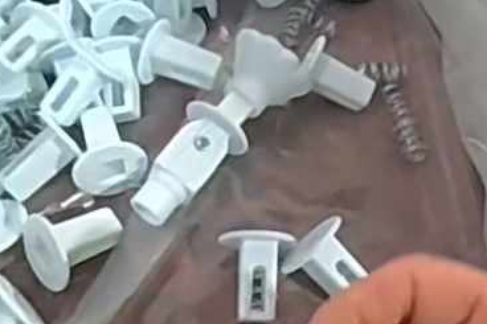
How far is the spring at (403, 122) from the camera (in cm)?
43.9
